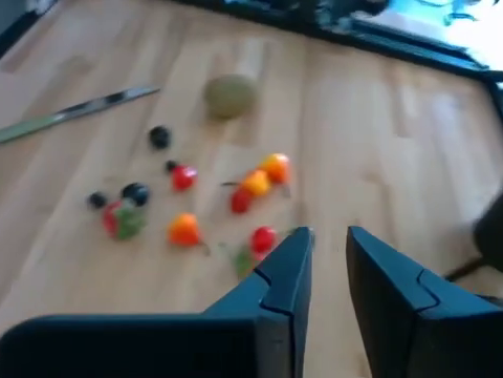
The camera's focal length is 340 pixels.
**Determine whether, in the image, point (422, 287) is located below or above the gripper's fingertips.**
Point (422, 287) appears below the gripper's fingertips in the image.

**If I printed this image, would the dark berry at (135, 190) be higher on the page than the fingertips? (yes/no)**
Yes.

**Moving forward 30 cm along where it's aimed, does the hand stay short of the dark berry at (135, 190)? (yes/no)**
No

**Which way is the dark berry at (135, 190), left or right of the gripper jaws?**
Left, that's it.

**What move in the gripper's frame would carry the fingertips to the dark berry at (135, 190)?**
The gripper should go 17.2 cm to the left, 6.3 cm down and 21.0 cm forward.

